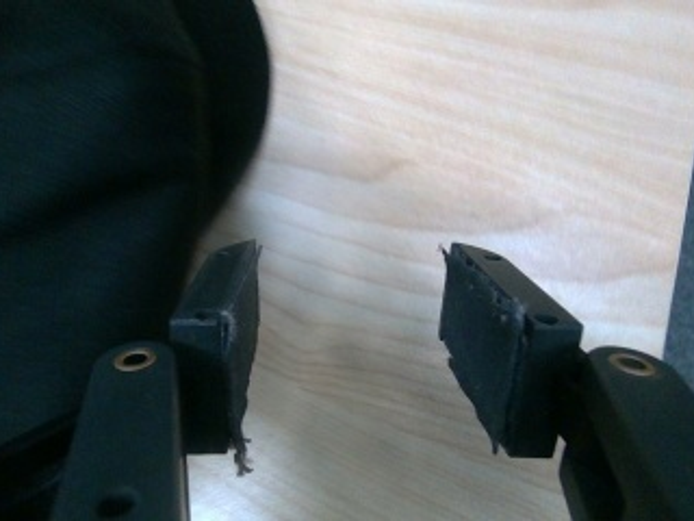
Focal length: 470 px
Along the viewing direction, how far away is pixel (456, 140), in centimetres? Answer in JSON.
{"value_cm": 17.4}
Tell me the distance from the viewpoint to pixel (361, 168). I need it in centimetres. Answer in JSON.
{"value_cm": 16.8}
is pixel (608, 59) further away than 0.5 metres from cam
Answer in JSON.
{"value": false}
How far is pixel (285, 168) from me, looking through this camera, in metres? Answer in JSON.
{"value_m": 0.167}
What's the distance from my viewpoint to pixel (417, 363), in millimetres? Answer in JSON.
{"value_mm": 147}
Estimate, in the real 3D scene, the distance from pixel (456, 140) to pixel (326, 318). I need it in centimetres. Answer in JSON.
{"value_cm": 8.0}
